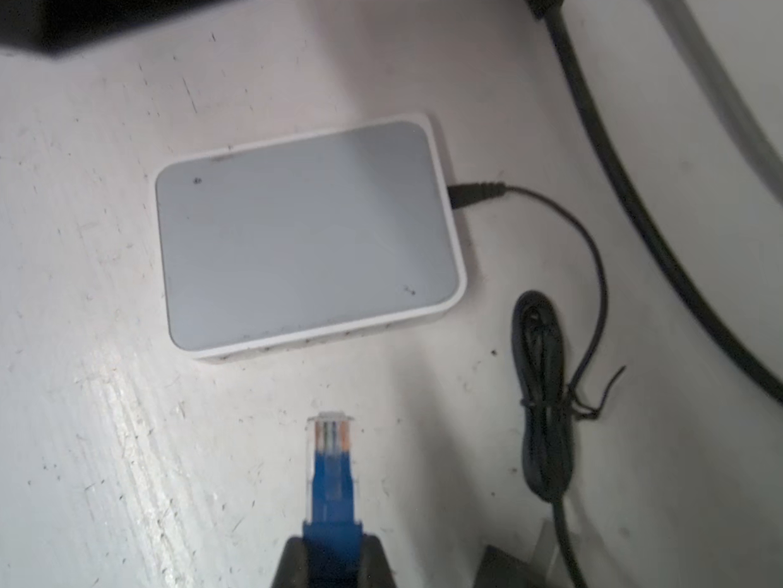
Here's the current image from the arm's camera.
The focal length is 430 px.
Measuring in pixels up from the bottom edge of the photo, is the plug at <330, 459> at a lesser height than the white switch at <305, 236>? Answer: yes
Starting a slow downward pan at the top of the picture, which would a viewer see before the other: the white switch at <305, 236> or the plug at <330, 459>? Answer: the white switch
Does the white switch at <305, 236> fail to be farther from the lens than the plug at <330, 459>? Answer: no
